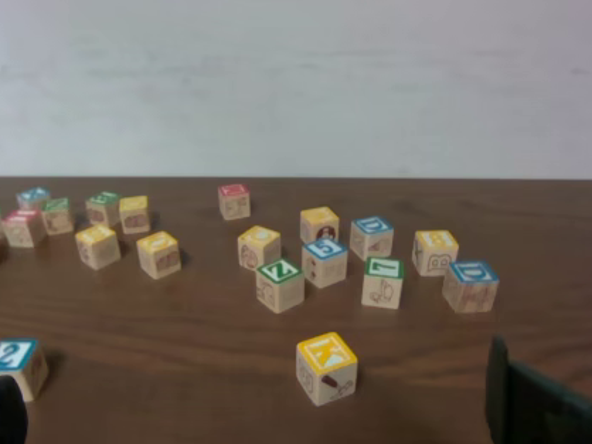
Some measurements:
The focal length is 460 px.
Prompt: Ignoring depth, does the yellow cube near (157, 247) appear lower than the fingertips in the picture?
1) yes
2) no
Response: 2)

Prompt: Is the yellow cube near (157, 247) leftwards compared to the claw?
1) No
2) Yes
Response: 2)

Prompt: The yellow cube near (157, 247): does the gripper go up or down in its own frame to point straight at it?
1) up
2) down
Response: 2)

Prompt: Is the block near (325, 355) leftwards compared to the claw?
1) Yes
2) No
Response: 2)

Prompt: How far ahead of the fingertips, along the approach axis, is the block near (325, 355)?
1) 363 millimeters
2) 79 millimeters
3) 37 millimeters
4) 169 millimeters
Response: 4)

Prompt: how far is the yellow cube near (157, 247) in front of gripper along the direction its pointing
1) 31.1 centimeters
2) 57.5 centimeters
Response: 1)

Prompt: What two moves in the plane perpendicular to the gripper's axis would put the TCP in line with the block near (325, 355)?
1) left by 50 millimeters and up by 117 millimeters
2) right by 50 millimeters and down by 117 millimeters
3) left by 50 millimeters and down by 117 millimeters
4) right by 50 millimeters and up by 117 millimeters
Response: 2)

